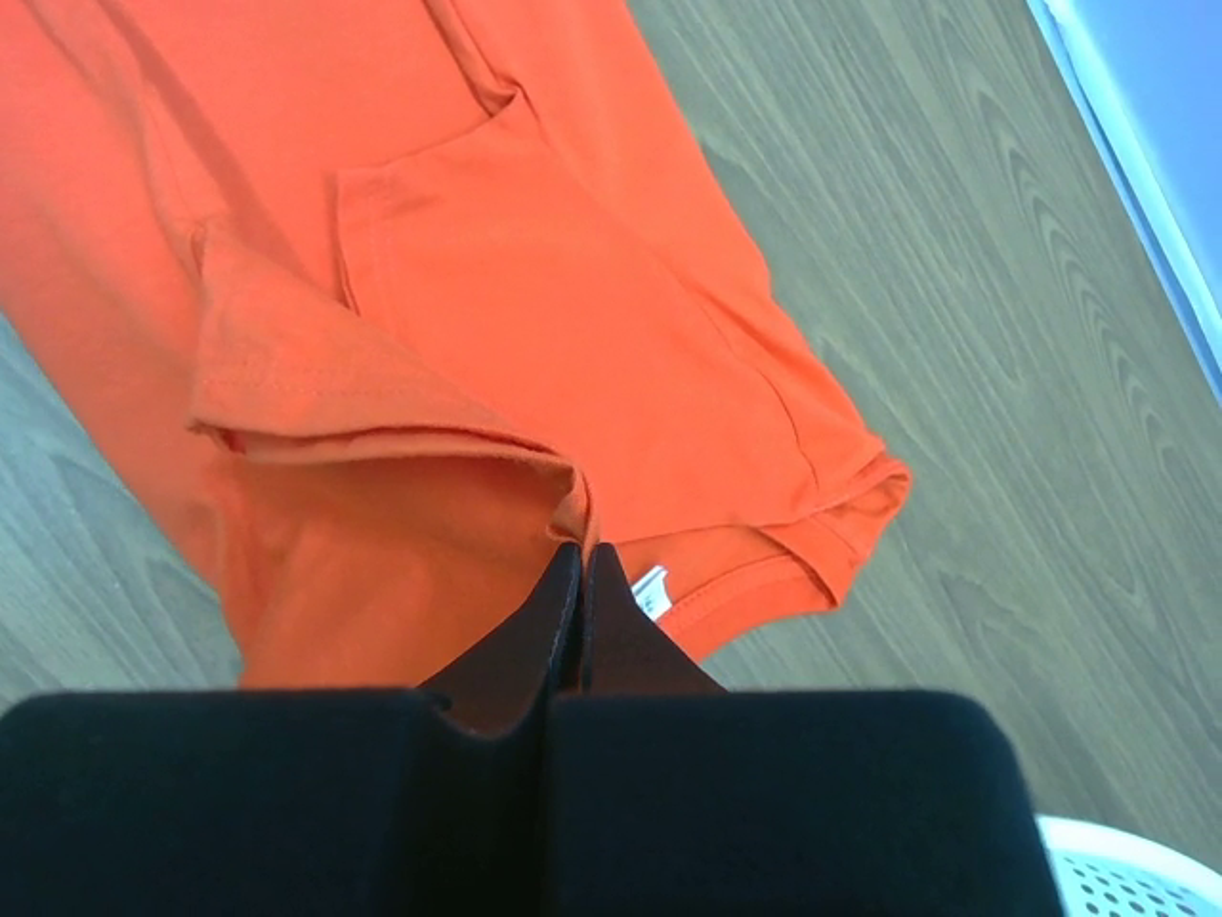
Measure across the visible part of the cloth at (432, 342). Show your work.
True span ≈ 29.2 cm
Endpoints: (25, 342), (804, 342)
Span in pixels = 804 - 25 = 779 px
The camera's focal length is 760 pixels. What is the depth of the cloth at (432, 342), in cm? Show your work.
Distance = focal length · true span / span in pixels = 760 · 29.2 / 779 = 28.5 cm
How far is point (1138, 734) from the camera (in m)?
0.442
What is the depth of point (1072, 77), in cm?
43.2
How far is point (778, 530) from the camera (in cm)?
33.4
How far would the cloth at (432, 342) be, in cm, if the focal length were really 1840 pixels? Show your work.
Distance = focal length · true span / span in pixels = 1840 · 29.2 / 779 = 69.0 cm
